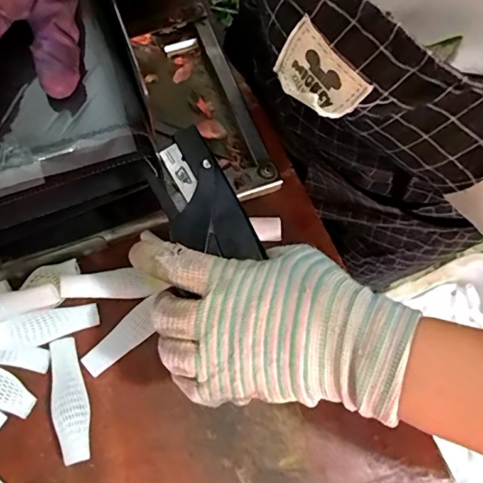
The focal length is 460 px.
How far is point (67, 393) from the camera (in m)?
0.340
